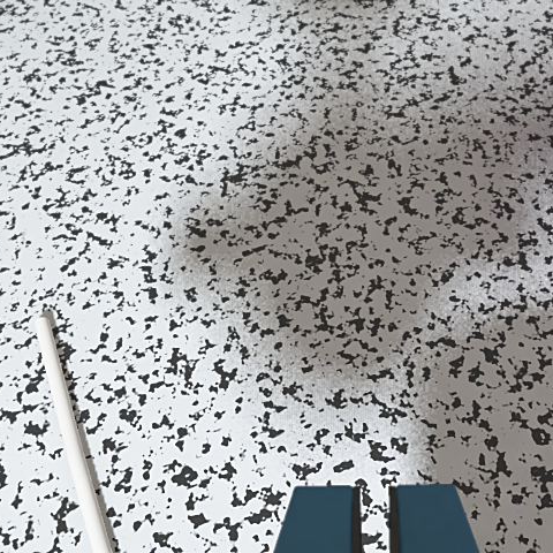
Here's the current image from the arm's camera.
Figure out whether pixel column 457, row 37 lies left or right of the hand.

right

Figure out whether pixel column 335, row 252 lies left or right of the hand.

left

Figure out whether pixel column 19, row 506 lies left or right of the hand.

left

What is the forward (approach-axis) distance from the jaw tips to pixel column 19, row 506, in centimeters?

6.8

